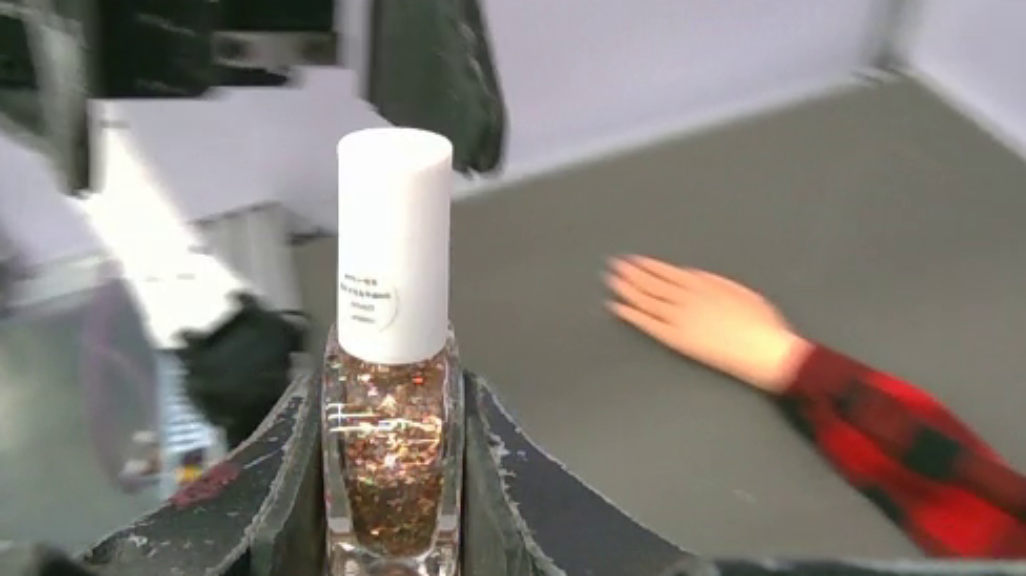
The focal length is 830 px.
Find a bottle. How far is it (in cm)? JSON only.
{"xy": [390, 364], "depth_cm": 11.2}
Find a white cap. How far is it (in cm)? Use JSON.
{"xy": [394, 171], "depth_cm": 10.1}
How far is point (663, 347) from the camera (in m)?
0.681
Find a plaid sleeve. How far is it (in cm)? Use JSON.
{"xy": [886, 434], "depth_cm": 54.7}
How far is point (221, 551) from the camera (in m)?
0.073
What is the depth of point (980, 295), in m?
0.668
